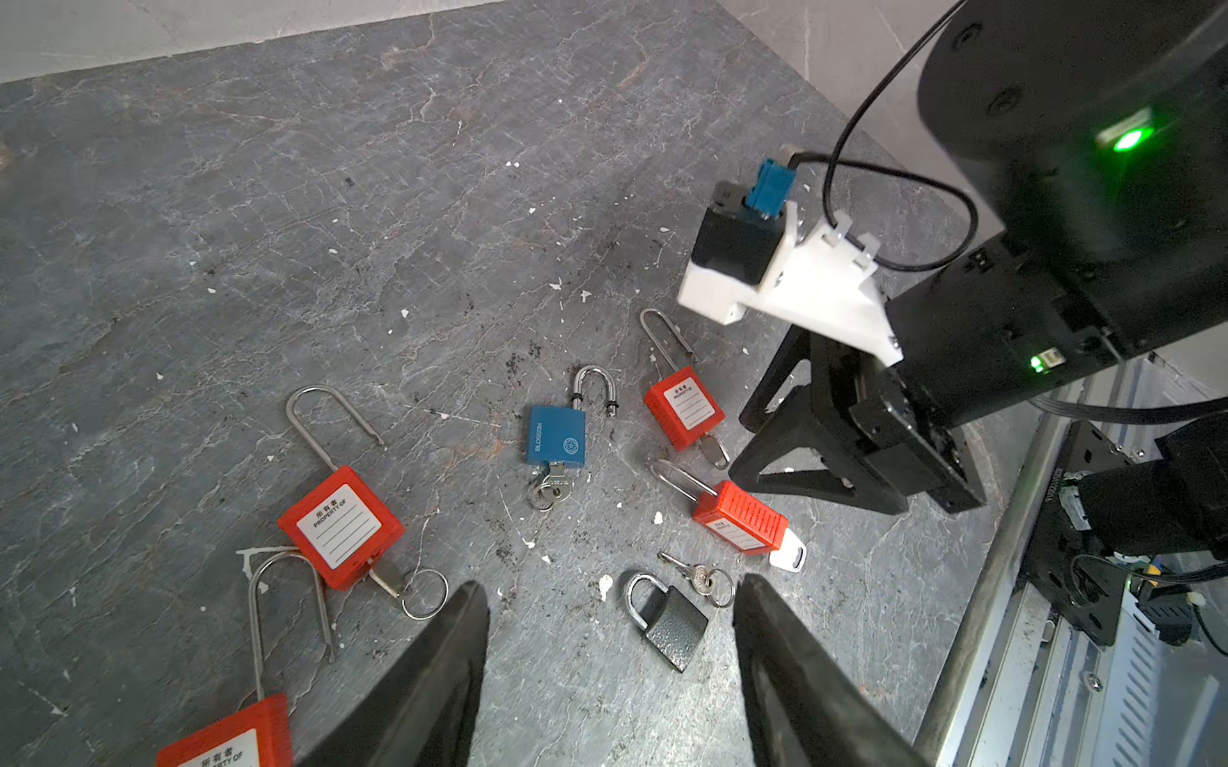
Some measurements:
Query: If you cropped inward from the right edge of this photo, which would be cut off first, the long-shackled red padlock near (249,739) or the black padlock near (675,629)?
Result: the black padlock
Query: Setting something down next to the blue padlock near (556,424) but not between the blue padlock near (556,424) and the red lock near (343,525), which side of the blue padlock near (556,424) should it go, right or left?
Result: right
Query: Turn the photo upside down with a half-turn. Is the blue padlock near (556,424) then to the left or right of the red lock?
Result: left
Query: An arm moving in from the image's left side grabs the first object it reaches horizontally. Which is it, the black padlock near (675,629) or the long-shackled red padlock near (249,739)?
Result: the long-shackled red padlock
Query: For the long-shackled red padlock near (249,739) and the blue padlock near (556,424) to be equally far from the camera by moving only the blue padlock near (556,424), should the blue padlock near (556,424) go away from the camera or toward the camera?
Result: toward the camera
